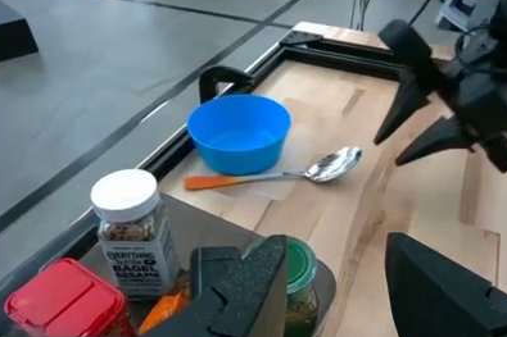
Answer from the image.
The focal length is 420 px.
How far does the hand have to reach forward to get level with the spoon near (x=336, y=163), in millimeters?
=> 366 millimeters or so.
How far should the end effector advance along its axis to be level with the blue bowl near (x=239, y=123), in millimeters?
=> It's 428 millimeters.
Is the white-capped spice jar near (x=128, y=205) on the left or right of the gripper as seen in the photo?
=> Looks like left.
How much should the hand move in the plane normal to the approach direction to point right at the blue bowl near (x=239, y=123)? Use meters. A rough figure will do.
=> It's 0.09 meters to the left and 0.06 meters down.
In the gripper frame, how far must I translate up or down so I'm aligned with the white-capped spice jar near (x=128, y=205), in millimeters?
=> Move the gripper 58 millimeters down.
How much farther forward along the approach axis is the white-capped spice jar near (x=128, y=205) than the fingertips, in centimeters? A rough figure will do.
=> The white-capped spice jar near (x=128, y=205): 16 centimeters.
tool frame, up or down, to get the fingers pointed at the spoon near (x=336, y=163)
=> To aim directly at the spoon near (x=336, y=163), the end effector must shift, in its own frame, down.
